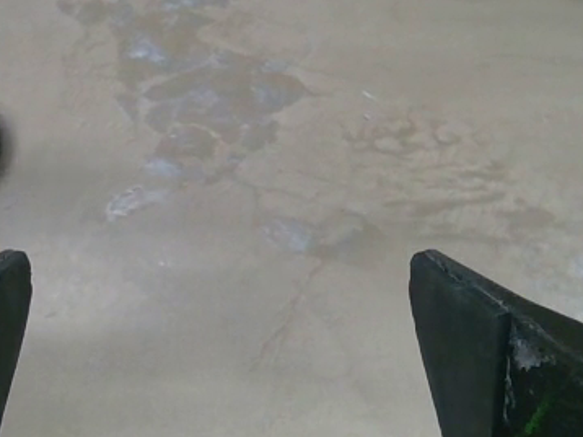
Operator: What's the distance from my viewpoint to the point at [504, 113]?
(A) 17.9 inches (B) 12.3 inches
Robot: B
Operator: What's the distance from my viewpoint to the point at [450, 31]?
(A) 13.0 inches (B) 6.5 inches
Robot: A
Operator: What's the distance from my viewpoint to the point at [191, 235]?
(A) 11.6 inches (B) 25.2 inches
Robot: A
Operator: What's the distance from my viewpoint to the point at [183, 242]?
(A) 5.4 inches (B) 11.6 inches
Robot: B
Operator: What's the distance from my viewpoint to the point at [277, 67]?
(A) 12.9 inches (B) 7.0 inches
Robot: A
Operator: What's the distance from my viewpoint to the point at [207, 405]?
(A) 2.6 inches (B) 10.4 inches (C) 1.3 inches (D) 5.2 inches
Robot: B
